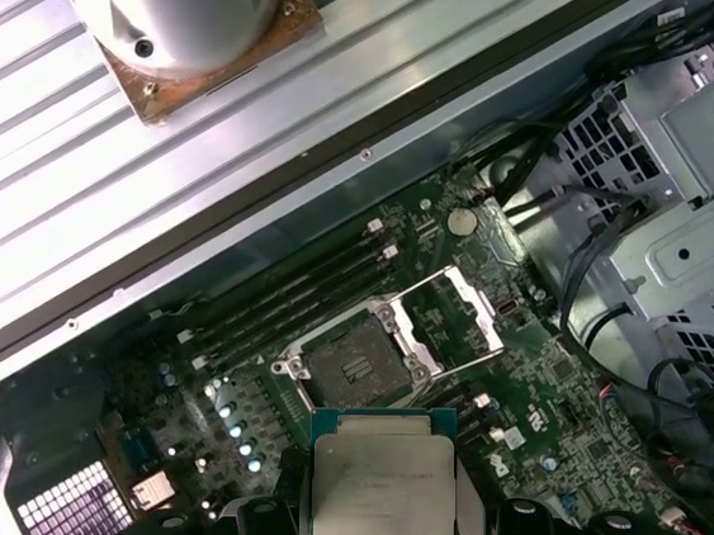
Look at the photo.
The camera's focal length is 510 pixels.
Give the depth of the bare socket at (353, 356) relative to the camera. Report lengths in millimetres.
Looks like 344 mm.

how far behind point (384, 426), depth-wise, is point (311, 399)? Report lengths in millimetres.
My estimate is 187 mm.

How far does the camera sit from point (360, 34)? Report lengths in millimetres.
About 385 mm from the camera.

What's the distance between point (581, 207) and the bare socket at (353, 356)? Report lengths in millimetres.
roughly 197 mm

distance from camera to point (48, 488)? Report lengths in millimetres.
Looks like 255 mm.

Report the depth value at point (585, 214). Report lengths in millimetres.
Depth: 366 mm.

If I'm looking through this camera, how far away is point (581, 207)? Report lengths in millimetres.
It's 365 mm away.

